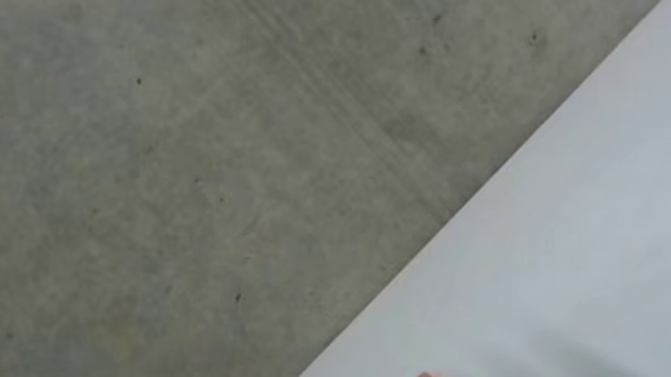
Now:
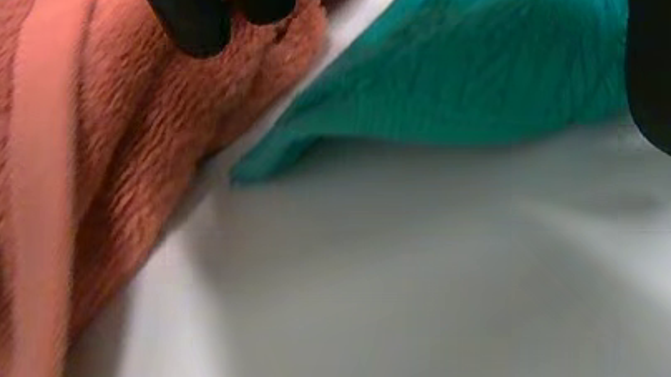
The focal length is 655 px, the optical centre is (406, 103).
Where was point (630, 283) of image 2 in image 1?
out of view
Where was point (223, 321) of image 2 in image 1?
out of view
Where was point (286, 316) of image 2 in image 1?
out of view
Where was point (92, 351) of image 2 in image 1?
out of view
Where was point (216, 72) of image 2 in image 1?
out of view
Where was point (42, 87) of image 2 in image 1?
out of view
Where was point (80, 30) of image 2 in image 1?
out of view
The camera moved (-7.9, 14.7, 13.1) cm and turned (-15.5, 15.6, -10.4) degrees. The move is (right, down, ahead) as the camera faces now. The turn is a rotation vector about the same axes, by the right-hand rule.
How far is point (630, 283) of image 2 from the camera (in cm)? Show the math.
Match in image 1: out of view, so can't triangulate
Depth by eye ≈ 10.3 cm
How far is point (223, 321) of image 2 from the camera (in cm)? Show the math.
Match in image 1: out of view, so can't triangulate
Depth by eye ≈ 13.6 cm
